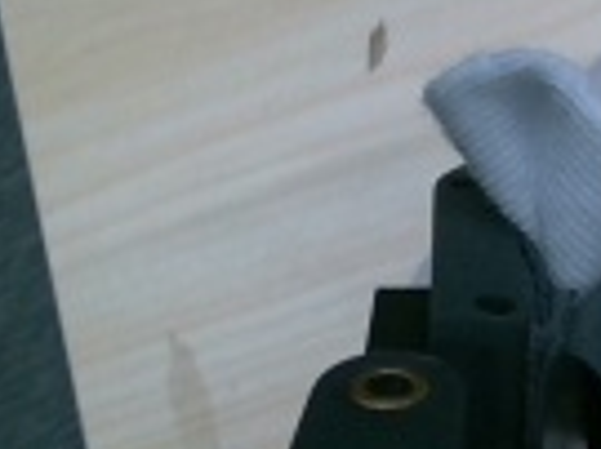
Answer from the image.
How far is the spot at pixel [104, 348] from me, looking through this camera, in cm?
I'd estimate 28.5 centimeters.
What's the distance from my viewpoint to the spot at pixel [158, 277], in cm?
About 28.7 centimeters.
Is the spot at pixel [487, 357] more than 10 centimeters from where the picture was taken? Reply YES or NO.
NO.
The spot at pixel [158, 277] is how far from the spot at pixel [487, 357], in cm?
About 21.3 centimeters, straight-line.
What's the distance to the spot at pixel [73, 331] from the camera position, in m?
That's 0.289 meters.
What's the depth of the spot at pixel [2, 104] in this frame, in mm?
Its depth is about 1113 millimeters.
